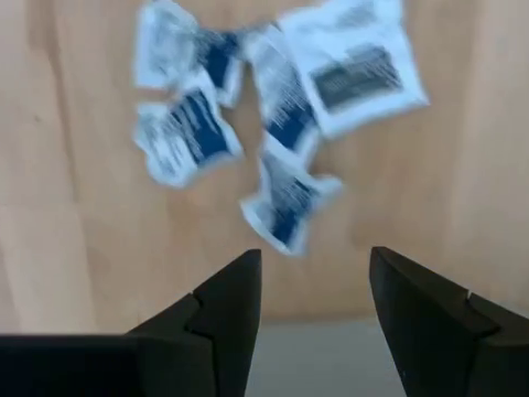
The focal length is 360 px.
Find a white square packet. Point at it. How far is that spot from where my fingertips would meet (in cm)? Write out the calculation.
Where the fingertips would meet: at (314, 261), depth ≈ 10.9 cm
White square packet: at (346, 34), depth ≈ 15.1 cm
Ahead = object depth - fingertip depth = 15.1 - 10.9 = 4.2 cm
Right of the fingertips ≈ 1.8 cm
Down from the fingertips ≈ -8.9 cm
Distance = √(ahead² + right² + down²) = √(4.2² + 1.8² + (-8.9)²) = 10.0 cm
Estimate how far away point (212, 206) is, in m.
0.18
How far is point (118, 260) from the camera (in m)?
0.19
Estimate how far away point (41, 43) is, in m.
0.16
